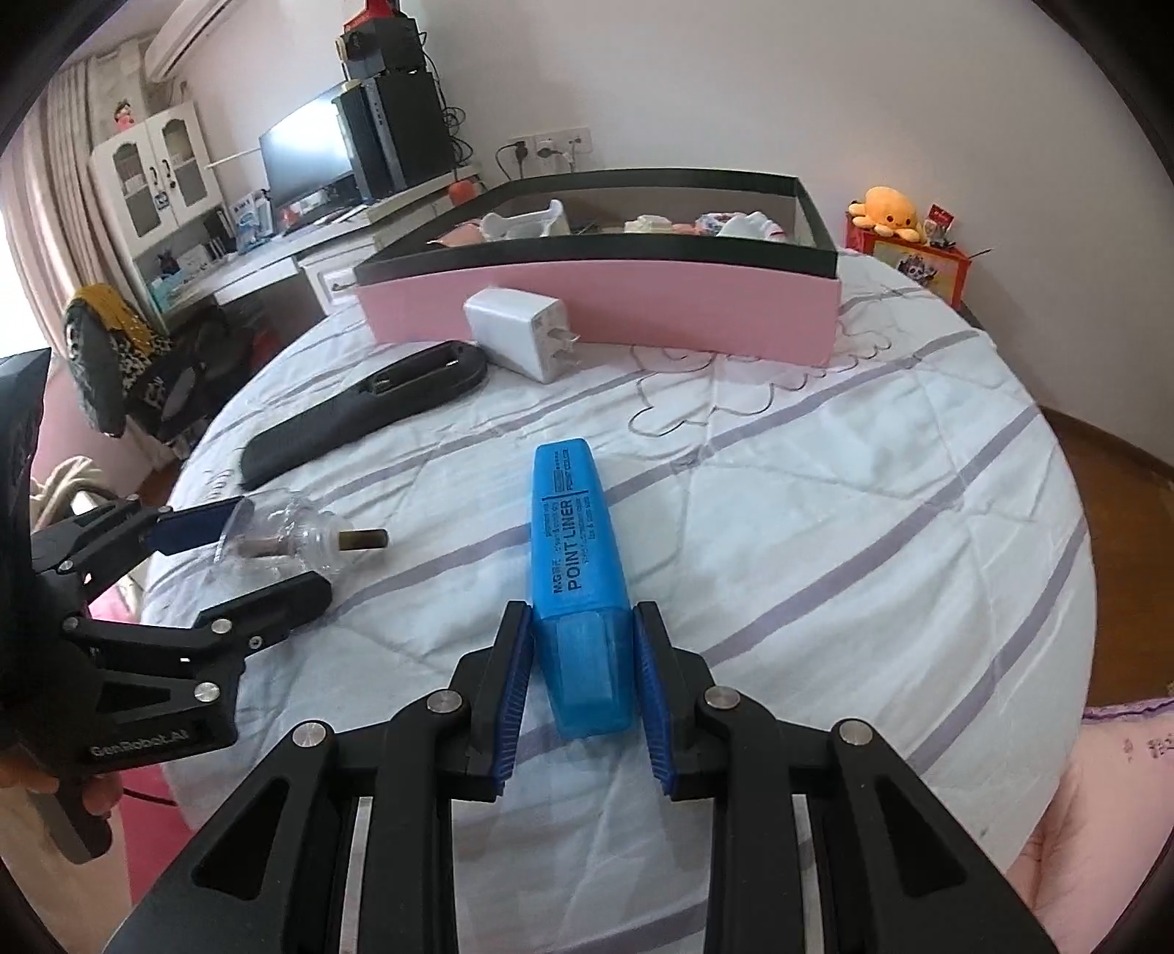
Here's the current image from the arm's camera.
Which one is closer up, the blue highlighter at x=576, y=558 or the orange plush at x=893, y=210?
the blue highlighter
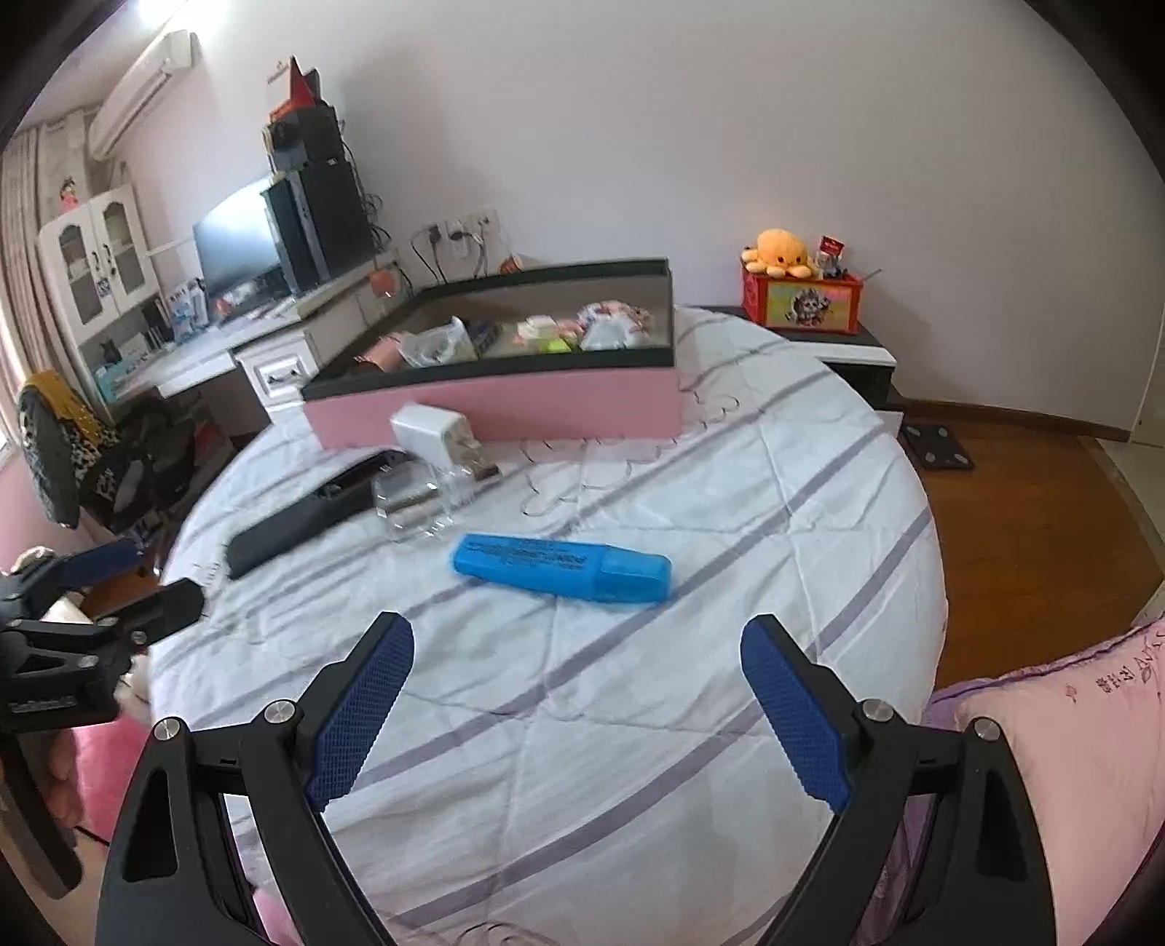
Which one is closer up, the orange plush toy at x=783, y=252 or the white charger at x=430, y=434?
the white charger
